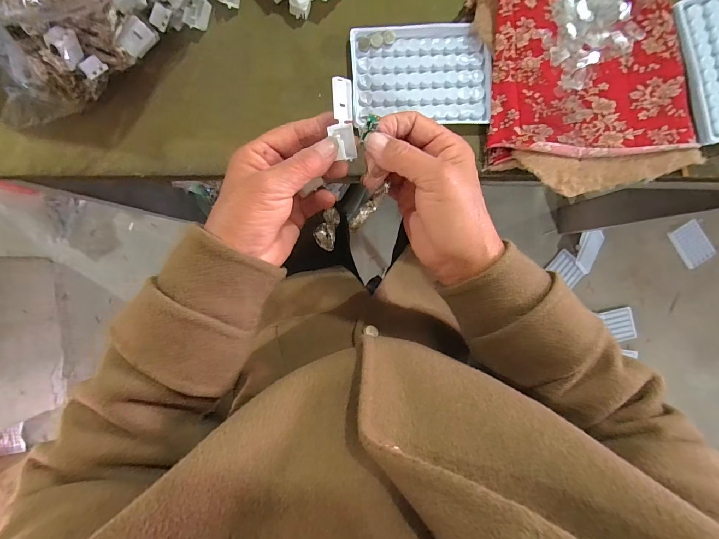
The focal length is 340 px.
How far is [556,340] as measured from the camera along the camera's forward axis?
239 mm

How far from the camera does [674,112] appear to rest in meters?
0.299

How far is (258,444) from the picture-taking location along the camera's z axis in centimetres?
19.4

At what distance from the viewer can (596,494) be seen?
15.9cm

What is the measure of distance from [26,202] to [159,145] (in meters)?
0.895

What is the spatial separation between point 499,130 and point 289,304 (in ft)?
1.024

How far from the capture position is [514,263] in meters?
0.240

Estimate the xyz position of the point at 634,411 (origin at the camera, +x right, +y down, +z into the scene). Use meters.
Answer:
(0.200, 0.103, 0.249)

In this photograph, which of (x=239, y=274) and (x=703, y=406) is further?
(x=703, y=406)

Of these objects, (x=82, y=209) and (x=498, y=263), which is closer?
(x=498, y=263)

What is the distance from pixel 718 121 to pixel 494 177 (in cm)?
19.4

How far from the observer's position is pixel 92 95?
0.312m

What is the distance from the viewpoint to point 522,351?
0.253 metres

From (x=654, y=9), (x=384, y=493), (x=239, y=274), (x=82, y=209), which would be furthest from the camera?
(x=82, y=209)

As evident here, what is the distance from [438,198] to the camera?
227mm

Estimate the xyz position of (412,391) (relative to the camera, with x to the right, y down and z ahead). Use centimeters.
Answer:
(3.4, 7.9, 22.4)

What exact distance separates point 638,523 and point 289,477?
163mm

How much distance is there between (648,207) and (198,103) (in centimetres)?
79.7

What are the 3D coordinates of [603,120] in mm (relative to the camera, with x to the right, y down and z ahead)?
(218, -133, 306)

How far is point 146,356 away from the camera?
0.745 ft

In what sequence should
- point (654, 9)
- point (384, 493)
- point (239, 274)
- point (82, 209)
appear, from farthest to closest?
point (82, 209) → point (654, 9) → point (239, 274) → point (384, 493)

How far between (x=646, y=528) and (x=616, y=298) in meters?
1.142
